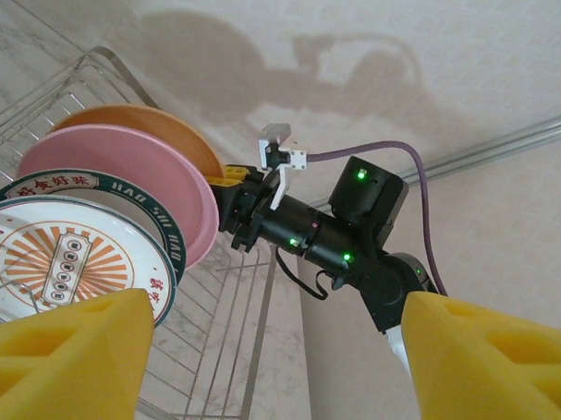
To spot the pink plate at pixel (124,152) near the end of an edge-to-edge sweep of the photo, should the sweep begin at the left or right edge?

Right.

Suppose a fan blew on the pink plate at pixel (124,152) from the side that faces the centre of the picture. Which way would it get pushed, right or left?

Left.

